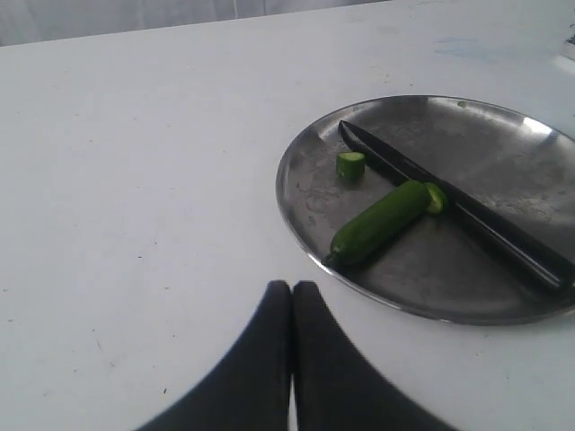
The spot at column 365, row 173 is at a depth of 374 mm.
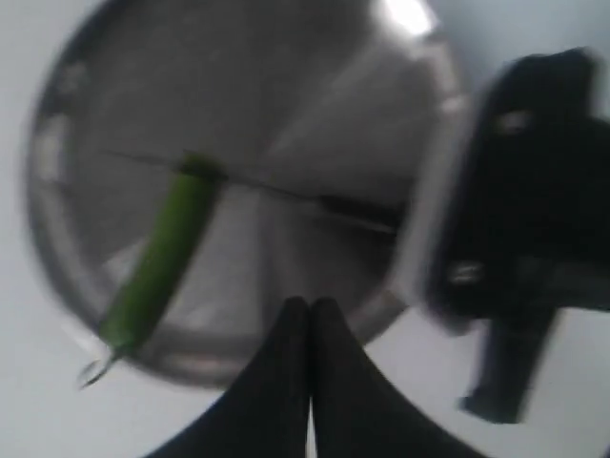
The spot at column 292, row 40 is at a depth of 296 mm.
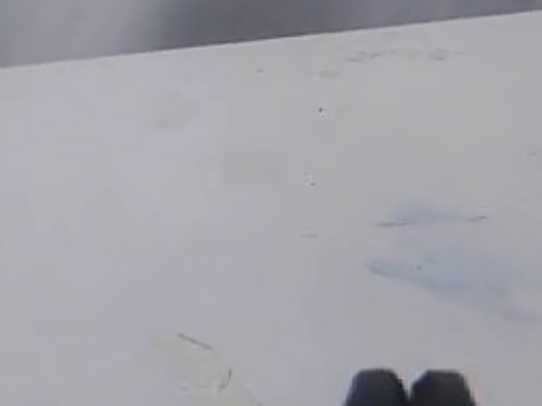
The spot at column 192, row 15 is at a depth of 654 mm.
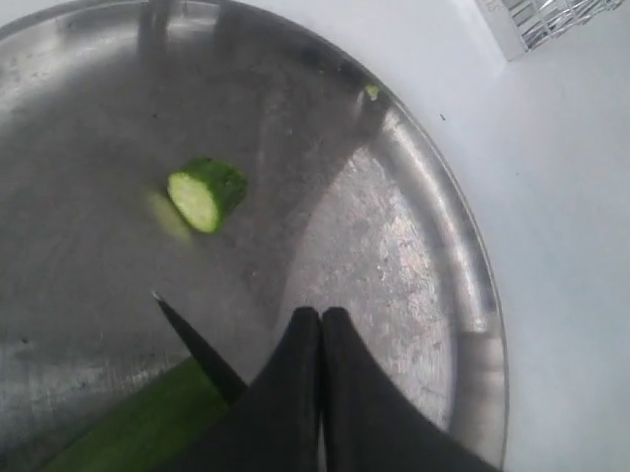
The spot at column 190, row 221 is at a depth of 174 mm.
